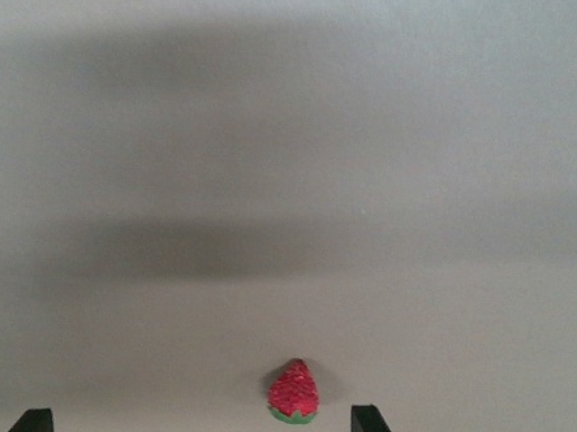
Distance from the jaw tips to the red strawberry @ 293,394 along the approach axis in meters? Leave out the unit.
0.130
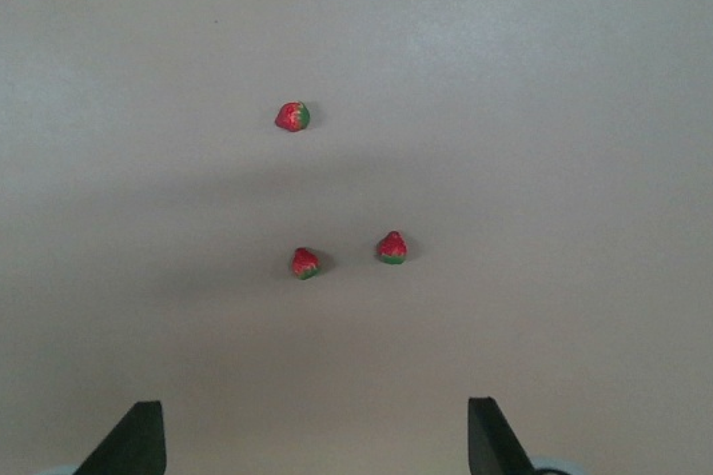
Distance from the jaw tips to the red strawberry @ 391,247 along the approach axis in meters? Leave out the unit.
0.416
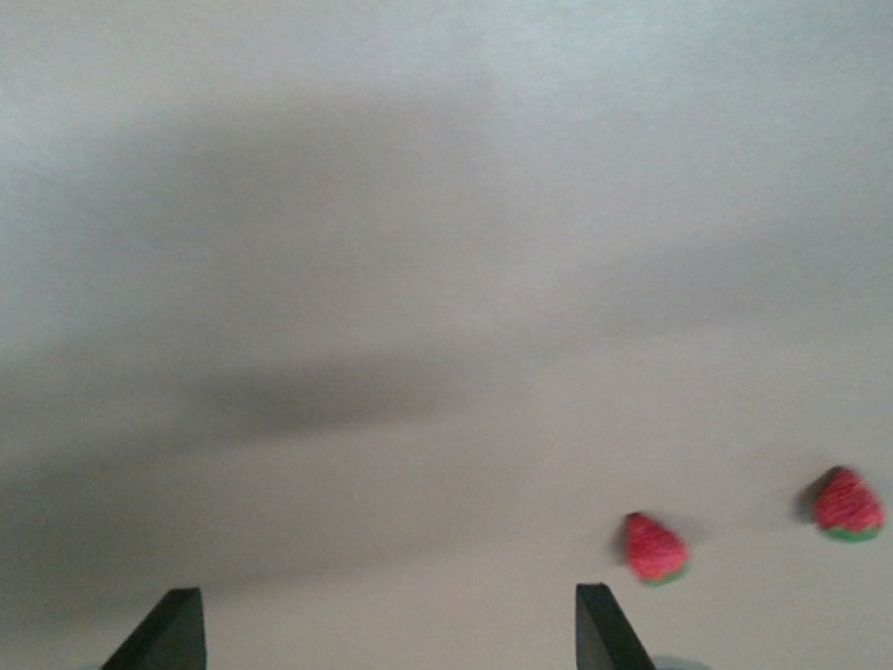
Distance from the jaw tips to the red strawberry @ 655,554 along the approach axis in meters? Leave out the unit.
0.158
